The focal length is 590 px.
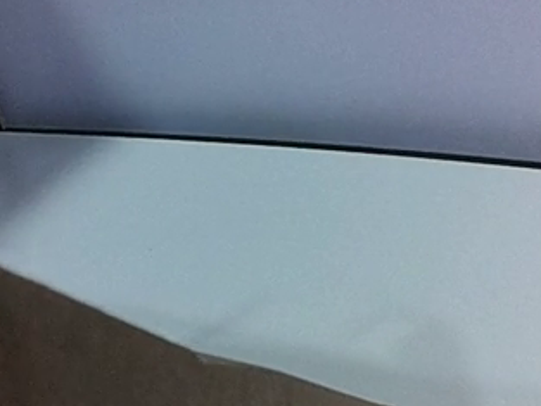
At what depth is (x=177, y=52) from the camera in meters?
0.588

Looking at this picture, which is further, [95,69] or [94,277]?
[95,69]

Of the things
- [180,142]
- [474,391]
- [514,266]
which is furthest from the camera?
[180,142]

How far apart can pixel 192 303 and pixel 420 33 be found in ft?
0.907

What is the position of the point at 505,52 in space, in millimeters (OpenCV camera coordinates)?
(185, -118, 430)

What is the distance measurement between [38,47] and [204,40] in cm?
25.9

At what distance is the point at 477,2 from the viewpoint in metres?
0.417

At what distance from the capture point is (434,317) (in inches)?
12.84

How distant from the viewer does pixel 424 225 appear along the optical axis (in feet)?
1.301

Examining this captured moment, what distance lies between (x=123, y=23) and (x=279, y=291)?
37.2 centimetres

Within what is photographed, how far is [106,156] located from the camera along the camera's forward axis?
0.596m

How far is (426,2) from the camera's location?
0.438 meters

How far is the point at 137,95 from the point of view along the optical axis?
0.653 meters

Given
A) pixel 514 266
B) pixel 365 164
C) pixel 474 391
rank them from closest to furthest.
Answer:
pixel 474 391 < pixel 514 266 < pixel 365 164

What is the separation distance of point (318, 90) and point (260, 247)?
0.189m

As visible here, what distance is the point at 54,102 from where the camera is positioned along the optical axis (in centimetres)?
73.6

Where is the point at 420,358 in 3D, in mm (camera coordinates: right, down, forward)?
(81, 84, 304)

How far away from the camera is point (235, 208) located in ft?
1.522

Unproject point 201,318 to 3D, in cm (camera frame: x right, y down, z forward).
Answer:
(-4.4, 7.3, 36.7)

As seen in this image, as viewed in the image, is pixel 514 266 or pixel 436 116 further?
pixel 436 116

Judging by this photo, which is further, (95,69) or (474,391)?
(95,69)

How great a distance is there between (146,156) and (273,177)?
0.509 ft

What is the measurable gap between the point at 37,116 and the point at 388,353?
2.082 feet
